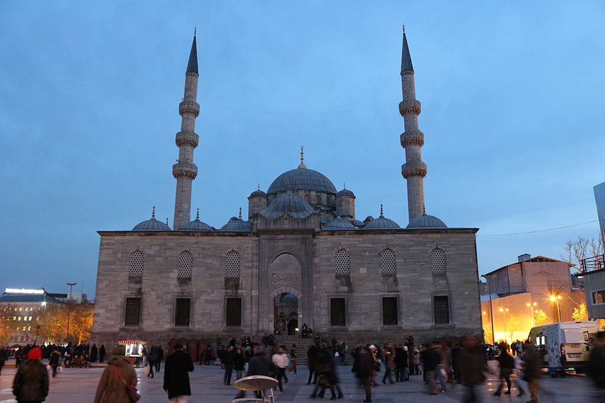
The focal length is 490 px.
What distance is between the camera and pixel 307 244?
28156mm

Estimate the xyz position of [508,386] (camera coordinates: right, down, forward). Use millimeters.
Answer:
(4902, 4404, 11602)

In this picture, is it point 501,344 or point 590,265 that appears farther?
point 590,265

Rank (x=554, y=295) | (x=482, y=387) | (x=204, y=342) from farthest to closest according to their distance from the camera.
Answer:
(x=554, y=295) > (x=204, y=342) > (x=482, y=387)

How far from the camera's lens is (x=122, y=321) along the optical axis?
1094 inches

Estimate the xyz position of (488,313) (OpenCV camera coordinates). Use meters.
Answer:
(17.06, 10.22, 44.72)

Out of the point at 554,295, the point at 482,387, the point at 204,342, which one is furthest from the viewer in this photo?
the point at 554,295

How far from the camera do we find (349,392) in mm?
12656

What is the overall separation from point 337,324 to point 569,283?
1064 inches

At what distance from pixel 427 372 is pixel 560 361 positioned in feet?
19.3

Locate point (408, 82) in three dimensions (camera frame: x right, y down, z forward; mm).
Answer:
(8328, -9372, 38375)

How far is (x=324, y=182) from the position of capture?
43.4m

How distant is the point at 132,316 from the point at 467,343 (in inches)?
967

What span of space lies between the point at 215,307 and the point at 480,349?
2213 cm

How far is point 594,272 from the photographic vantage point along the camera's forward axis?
26.5 meters

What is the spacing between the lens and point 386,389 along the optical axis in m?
13.3

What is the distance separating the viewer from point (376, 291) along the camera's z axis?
27.5 metres

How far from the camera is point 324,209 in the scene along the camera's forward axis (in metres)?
41.7

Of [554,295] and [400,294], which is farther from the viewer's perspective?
[554,295]

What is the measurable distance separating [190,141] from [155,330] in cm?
1516

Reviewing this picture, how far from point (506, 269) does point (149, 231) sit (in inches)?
1317

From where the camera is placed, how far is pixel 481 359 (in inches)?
273

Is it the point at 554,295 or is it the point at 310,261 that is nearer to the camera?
the point at 310,261
